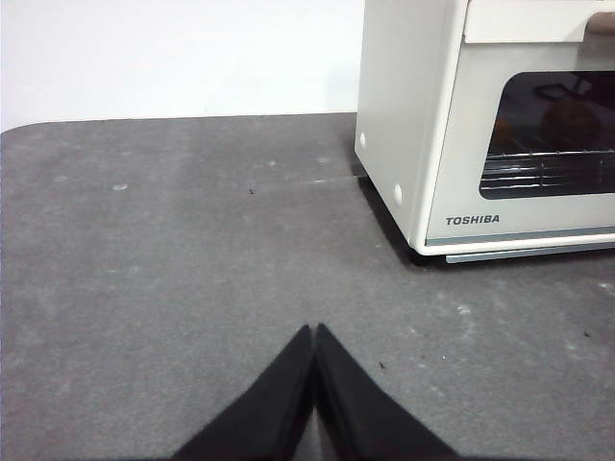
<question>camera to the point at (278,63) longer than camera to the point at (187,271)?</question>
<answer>yes</answer>
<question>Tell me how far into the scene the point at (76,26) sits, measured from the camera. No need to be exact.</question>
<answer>0.60 meters</answer>
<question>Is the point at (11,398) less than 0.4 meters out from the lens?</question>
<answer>yes</answer>
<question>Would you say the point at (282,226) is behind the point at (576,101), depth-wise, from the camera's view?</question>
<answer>yes</answer>
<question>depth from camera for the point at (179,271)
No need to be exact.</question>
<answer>0.35 meters</answer>
